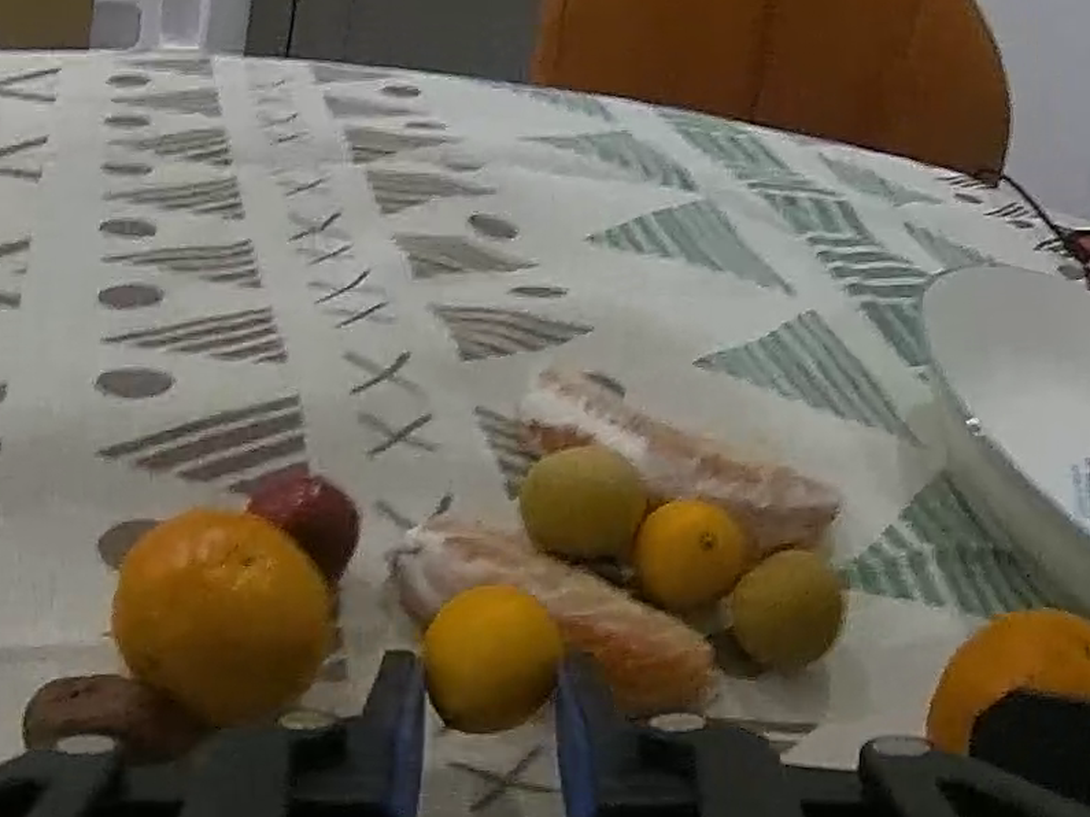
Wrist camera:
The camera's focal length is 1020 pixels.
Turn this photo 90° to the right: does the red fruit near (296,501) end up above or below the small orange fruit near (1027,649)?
Above

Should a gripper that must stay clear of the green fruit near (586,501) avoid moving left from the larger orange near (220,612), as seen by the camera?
No

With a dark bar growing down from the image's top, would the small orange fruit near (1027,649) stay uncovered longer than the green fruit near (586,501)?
Yes

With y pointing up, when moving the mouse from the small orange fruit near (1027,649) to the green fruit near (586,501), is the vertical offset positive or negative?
Positive

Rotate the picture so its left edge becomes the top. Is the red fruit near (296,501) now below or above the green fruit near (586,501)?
Above

